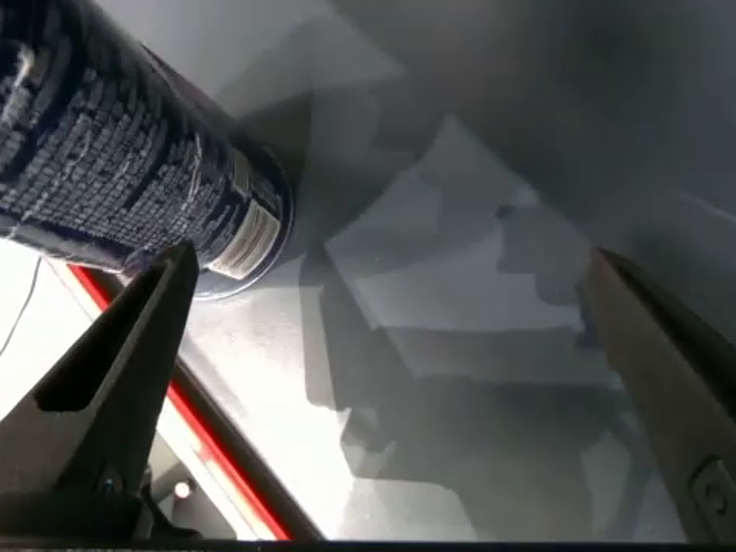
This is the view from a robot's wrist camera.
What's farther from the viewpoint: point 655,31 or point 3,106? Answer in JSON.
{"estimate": "point 655,31"}
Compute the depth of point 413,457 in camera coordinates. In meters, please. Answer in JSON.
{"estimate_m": 0.189}
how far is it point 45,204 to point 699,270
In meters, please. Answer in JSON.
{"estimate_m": 0.213}
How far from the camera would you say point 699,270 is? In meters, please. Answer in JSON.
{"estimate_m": 0.194}
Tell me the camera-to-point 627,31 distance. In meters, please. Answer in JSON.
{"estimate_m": 0.212}
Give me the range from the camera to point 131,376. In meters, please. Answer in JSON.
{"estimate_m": 0.089}
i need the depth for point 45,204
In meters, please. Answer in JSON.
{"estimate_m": 0.099}
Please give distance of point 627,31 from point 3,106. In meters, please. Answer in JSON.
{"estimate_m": 0.226}
